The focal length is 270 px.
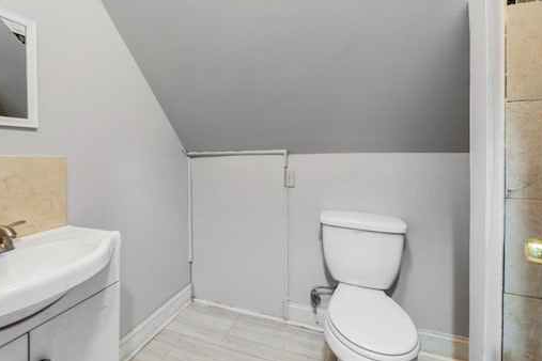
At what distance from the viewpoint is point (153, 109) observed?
5.11 feet

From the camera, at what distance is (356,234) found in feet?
4.99

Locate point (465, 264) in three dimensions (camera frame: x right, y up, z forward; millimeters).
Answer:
(1015, -437, 1566)

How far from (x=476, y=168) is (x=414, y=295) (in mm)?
949

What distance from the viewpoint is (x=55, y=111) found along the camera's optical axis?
1.03 meters

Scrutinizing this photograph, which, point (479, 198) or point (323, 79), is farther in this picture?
point (323, 79)

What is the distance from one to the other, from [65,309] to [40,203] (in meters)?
0.44

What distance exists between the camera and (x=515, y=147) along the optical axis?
0.89m

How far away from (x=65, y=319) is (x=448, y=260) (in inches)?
70.1

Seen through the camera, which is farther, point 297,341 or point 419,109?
point 297,341

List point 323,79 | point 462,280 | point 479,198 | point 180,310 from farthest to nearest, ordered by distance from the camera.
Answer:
point 180,310 → point 462,280 → point 323,79 → point 479,198

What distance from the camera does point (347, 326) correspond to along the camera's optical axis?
1.17 meters

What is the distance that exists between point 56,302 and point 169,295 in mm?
1072

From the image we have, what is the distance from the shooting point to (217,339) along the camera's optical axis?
5.40 ft

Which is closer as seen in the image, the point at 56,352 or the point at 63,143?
the point at 56,352

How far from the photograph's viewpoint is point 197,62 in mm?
1354

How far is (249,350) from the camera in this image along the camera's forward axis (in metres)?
1.57

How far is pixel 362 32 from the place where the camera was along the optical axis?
1169mm

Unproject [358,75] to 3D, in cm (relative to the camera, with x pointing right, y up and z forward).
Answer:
(41, 50, 131)

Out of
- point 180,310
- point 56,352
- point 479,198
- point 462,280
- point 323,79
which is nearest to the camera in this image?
point 56,352

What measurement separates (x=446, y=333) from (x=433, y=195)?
0.76 meters

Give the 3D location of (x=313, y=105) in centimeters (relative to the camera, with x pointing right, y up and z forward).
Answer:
(22, 41, 147)

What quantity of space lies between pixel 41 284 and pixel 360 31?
4.57 ft
